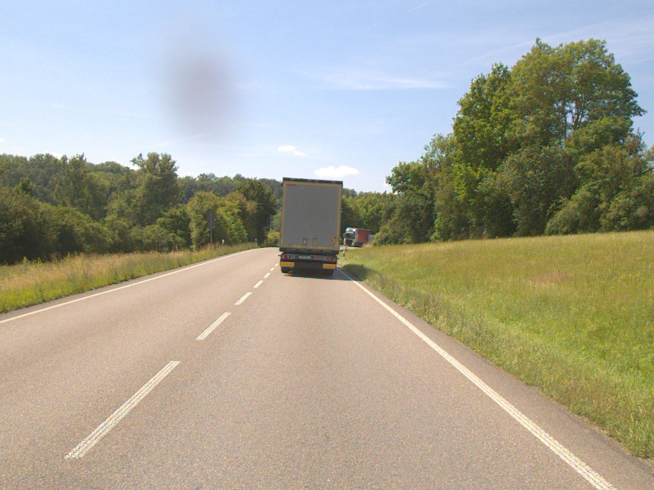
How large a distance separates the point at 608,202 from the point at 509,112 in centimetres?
2012

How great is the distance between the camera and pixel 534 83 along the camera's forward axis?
6877cm

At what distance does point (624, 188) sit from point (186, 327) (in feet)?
160

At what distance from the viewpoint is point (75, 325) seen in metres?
12.1

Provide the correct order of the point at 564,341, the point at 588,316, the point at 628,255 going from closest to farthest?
the point at 564,341
the point at 588,316
the point at 628,255

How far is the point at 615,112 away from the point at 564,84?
7026 mm

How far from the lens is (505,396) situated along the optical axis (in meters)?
7.32

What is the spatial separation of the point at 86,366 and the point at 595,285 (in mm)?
12498

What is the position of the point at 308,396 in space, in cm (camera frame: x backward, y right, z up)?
(-707, -18, -139)

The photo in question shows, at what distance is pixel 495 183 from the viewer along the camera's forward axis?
6863 cm

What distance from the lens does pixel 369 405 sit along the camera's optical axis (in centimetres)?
675

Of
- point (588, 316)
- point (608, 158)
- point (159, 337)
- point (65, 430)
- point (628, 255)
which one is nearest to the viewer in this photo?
point (65, 430)

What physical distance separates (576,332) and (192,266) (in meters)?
22.0

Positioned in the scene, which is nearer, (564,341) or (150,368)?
(150,368)

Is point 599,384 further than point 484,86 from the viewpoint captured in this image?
No

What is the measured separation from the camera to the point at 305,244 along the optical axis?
30.5 metres

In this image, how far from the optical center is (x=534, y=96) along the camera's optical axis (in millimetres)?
72694

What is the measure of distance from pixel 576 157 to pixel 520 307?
173ft

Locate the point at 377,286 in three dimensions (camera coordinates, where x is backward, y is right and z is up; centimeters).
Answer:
(-2523, 174, -133)

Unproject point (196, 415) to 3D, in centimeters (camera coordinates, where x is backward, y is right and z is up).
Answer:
(-634, -113, -139)

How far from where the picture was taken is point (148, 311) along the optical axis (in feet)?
47.9

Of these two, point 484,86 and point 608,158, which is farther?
point 484,86

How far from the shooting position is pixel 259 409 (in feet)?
21.6
